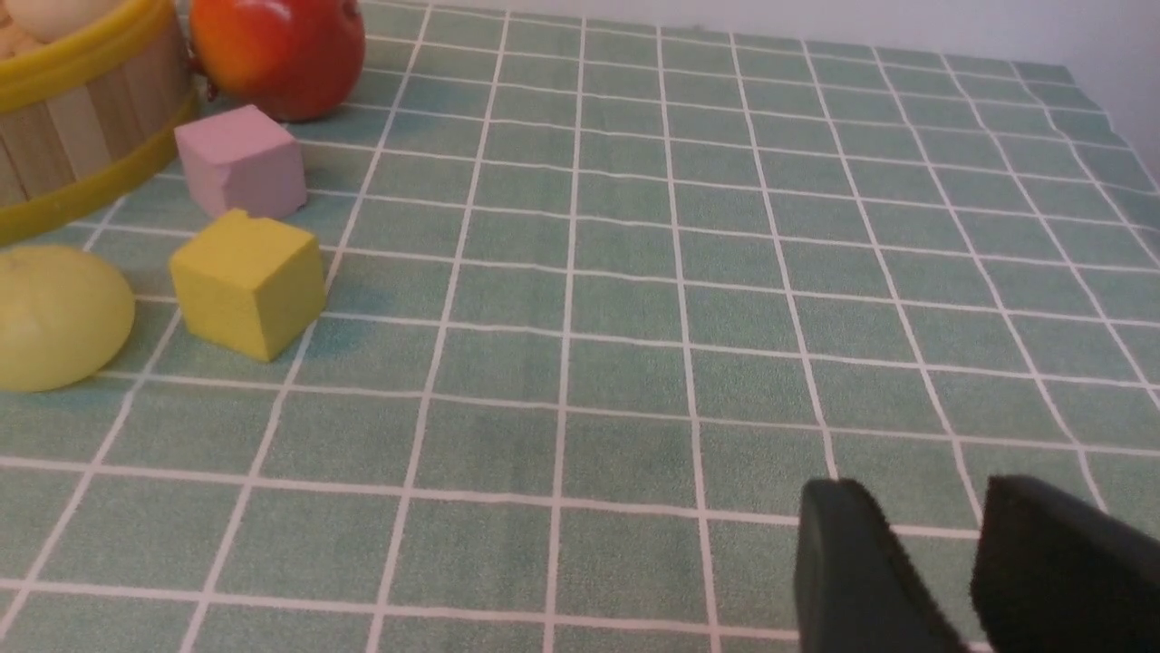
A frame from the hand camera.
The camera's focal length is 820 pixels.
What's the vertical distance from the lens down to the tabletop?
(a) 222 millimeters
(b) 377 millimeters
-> a
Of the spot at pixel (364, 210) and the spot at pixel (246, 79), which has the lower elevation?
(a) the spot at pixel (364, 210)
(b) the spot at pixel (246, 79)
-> a
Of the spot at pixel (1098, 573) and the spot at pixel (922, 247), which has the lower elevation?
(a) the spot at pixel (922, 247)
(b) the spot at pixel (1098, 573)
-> a
